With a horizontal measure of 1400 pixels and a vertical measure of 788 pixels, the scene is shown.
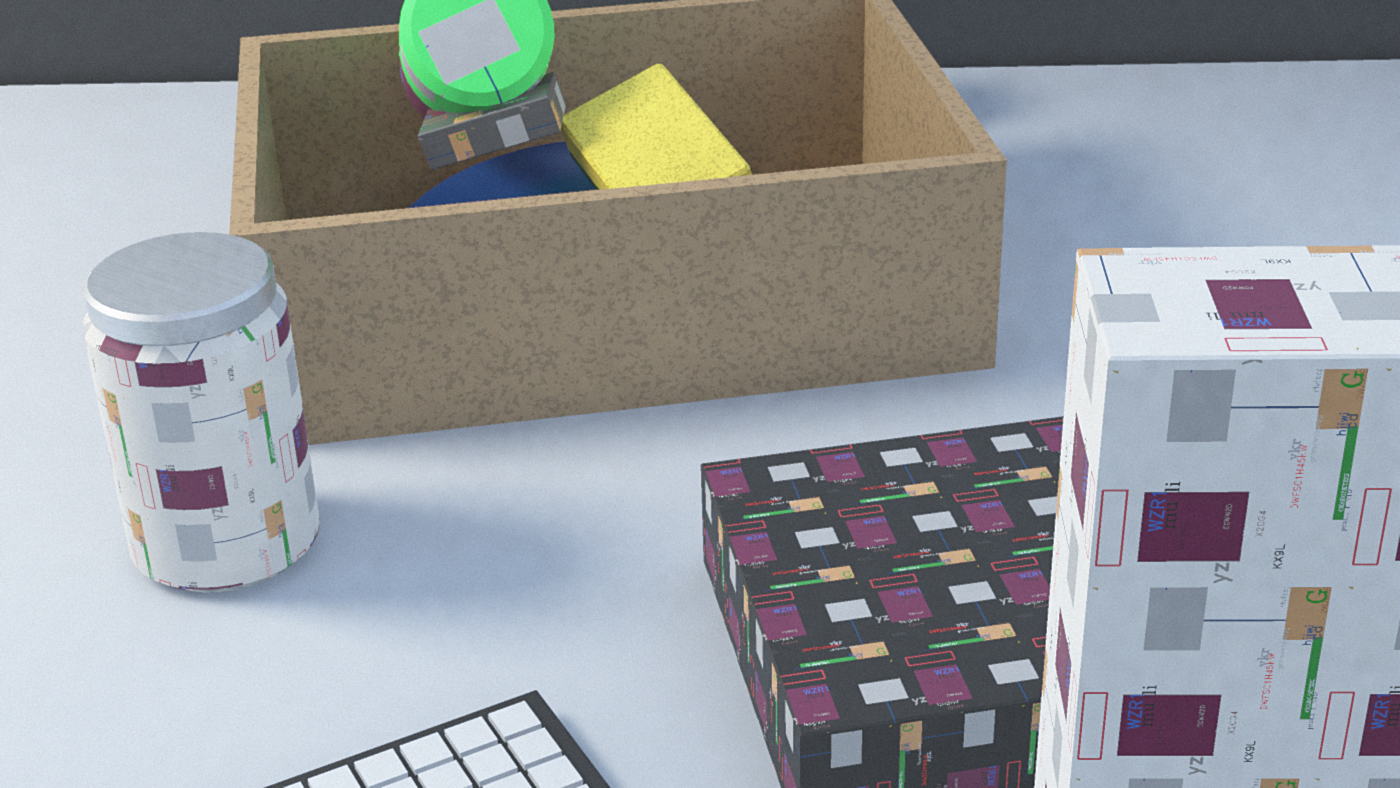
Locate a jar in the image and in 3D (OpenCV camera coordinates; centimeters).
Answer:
(201, 410), at (-21.2, 0.7, 86.6)

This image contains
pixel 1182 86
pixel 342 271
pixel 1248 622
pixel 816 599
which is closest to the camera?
pixel 1248 622

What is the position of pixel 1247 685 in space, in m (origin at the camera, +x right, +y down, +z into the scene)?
(0.146, 0.078, 0.543)

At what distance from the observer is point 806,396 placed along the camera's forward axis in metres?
1.05

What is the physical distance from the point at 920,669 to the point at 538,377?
32.3 cm

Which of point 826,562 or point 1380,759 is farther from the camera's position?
point 826,562

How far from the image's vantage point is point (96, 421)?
41.33 inches

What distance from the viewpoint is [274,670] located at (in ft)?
2.86

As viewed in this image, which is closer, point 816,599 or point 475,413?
point 816,599

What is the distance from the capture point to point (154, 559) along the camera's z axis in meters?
0.91

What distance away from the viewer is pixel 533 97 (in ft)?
3.55

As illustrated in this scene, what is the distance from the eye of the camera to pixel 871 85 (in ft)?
4.03

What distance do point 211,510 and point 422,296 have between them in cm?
16.2

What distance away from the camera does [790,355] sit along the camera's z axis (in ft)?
3.43

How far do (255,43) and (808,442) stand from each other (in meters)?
0.41

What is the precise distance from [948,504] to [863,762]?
0.492 feet

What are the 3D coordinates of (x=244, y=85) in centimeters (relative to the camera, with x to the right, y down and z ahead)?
(-25.0, -16.9, 111.8)

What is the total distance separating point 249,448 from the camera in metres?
0.89
